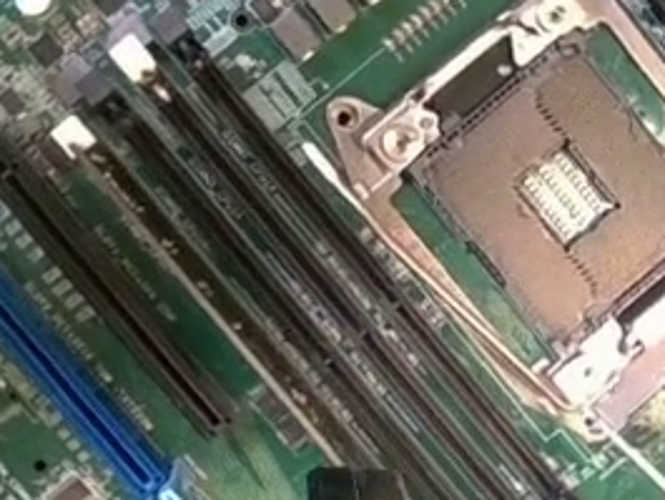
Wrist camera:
The motherboard at pixel (x=222, y=157) is the target. Which way does the square processor socket have to move in the image to reach it, right or left?
=> left
Would the square processor socket be narrow enough for fingers opened to 2 centimeters? Write 1 for yes and 0 for no.
=> 0
